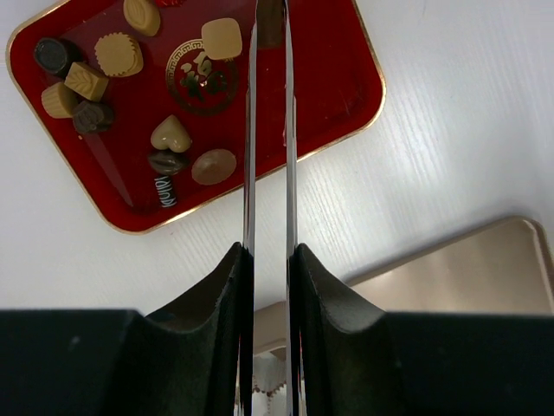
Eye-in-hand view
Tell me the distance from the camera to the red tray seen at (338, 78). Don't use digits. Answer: Twenty-six centimetres.
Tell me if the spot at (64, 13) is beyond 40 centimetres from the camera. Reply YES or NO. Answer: NO.
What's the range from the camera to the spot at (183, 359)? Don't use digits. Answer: Five centimetres.
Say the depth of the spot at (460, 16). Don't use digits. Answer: Twenty-four centimetres.
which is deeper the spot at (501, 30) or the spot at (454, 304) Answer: The spot at (454, 304).
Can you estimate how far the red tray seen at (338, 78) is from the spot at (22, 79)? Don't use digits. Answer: Twenty-three centimetres.
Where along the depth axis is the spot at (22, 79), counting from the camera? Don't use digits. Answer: Twenty-four centimetres.
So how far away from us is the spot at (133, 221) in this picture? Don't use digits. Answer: Twenty-eight centimetres.
